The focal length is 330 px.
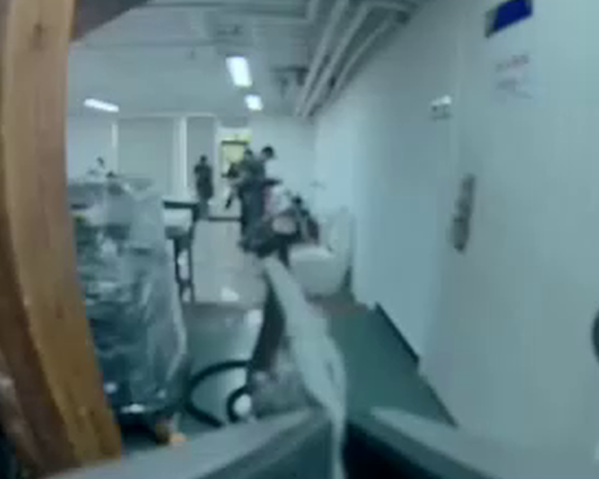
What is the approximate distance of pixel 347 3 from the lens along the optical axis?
6.434 ft

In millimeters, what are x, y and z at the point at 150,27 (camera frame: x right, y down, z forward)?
(-1506, -2083, 2850)

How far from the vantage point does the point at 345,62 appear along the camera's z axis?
10.378 feet

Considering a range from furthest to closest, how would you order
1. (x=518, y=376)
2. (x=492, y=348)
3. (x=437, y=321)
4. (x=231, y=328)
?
1. (x=231, y=328)
2. (x=437, y=321)
3. (x=492, y=348)
4. (x=518, y=376)

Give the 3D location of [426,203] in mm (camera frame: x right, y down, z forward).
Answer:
(706, -206, 1746)

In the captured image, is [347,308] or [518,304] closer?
[518,304]

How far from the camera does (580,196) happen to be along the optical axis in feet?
2.41

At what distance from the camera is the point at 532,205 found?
93.5 centimetres

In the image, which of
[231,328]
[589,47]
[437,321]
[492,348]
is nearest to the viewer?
[589,47]

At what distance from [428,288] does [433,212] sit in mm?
419

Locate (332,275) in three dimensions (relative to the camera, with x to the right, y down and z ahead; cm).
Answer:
(35.9, 40.0, 359.3)

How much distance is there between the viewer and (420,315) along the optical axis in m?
1.80

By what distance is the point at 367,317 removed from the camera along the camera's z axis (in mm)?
2553

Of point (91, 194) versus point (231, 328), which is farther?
point (231, 328)

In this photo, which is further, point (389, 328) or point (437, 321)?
point (389, 328)

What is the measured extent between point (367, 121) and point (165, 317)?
2483mm

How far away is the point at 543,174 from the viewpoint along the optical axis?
880 millimetres

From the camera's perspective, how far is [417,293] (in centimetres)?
184.3

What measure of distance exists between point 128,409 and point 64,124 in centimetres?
102.9

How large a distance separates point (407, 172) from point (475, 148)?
0.78m

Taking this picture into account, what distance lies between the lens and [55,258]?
18.15 inches

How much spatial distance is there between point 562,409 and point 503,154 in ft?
2.95

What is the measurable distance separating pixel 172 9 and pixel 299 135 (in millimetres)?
2365
